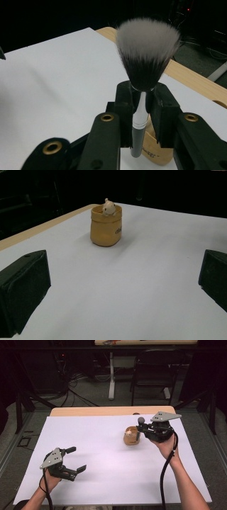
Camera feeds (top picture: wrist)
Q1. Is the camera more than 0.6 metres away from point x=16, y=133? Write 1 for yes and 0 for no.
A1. 0

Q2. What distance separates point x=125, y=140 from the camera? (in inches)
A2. Roughly 3.0 inches

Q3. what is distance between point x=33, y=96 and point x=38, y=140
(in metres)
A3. Roughly 0.120 metres

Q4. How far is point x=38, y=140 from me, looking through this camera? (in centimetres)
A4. Roughly 30.2 centimetres

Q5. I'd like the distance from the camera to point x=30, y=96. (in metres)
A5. Roughly 0.381 metres

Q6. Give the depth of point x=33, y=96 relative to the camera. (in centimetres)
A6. Roughly 38.1 centimetres

